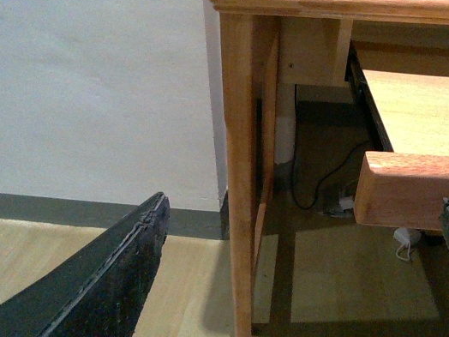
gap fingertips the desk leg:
31 cm
